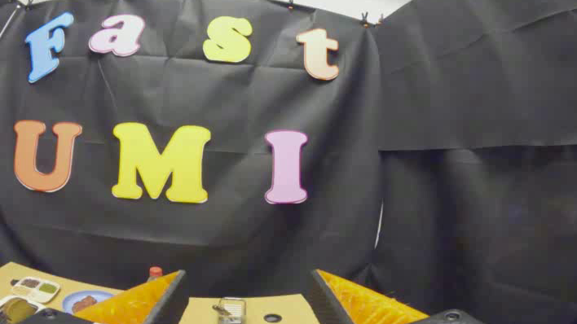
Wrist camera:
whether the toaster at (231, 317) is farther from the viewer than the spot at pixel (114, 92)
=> Nope.
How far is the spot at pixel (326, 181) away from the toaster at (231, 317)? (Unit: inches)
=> Approximately 26in.
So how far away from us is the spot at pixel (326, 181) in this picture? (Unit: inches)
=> Approximately 41in.
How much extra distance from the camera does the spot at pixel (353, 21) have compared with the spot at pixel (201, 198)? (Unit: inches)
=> Approximately 7in.
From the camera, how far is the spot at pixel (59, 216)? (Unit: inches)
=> Approximately 27in.
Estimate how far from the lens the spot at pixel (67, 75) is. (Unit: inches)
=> Approximately 28in.
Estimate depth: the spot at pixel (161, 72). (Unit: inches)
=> Approximately 33in.
